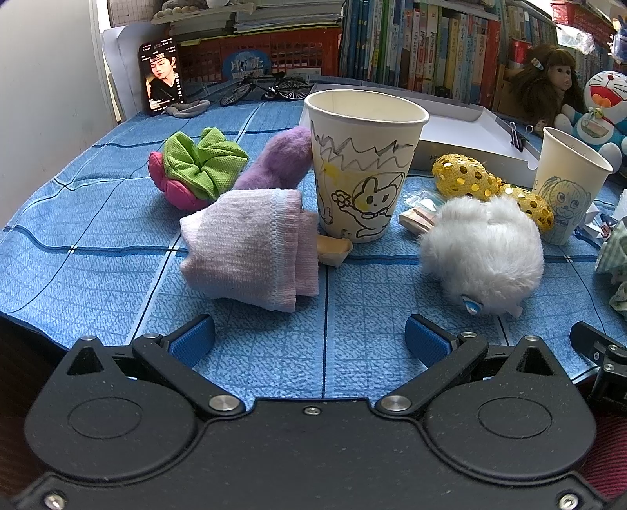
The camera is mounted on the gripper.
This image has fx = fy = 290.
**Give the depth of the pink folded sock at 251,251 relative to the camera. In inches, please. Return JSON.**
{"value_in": 5.7}

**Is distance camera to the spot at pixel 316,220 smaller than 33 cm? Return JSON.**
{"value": true}

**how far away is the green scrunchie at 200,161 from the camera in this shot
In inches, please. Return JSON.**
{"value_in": 8.8}

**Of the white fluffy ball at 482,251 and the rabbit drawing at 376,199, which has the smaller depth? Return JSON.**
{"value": "white fluffy ball"}

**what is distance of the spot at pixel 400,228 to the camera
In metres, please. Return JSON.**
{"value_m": 0.215}

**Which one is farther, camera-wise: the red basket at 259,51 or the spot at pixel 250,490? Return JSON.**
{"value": "red basket at 259,51"}

